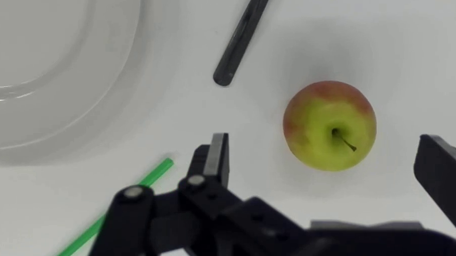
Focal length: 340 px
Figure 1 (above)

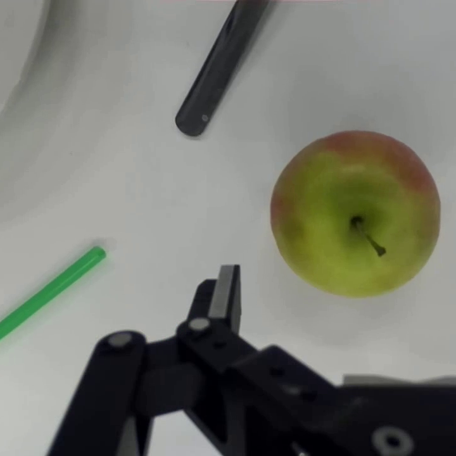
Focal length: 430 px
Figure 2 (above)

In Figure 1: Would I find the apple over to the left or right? Right.
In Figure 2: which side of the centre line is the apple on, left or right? Right.
